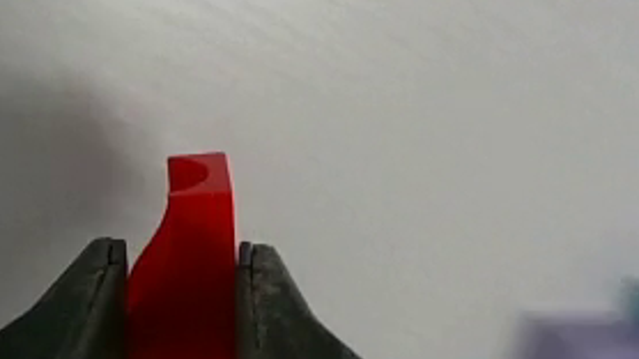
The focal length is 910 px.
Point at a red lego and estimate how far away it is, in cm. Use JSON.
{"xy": [185, 281], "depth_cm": 13.0}
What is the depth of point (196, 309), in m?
0.130
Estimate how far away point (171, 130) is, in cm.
18.6
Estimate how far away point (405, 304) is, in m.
0.225
